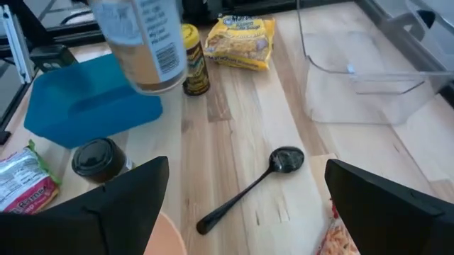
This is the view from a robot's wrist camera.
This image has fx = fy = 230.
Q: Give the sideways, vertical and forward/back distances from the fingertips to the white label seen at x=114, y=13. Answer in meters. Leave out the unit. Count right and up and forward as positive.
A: -0.081, +0.073, +0.064
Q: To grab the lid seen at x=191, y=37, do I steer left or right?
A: left
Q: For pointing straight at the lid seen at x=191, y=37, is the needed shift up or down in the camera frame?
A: up
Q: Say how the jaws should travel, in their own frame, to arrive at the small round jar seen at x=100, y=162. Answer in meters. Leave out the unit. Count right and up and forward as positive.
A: -0.133, -0.053, +0.100
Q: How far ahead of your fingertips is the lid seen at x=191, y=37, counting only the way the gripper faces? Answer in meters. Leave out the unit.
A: 0.257
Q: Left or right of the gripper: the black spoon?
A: right
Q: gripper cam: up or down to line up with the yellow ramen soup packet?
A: up
